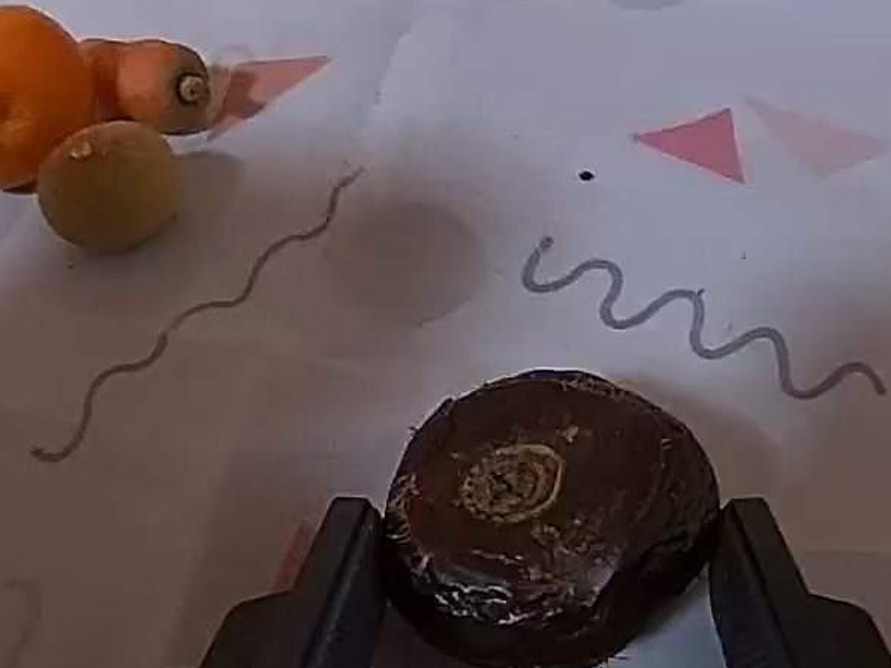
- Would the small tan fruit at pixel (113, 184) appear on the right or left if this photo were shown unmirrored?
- left
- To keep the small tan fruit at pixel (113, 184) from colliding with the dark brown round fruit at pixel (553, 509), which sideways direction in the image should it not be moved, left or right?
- right
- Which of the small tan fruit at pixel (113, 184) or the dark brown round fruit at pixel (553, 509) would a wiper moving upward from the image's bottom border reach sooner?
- the dark brown round fruit
